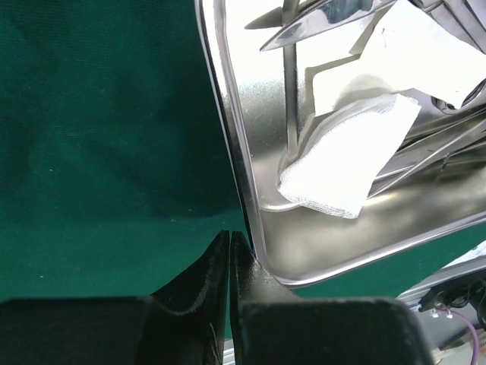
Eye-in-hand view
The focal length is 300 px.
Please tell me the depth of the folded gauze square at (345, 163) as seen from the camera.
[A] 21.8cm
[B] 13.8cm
B
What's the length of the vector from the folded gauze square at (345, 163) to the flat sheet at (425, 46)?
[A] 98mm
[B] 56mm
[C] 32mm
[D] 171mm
B
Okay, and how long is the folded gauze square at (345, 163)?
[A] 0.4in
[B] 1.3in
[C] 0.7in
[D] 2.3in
D
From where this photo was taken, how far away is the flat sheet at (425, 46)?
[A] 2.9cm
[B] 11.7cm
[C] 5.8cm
B
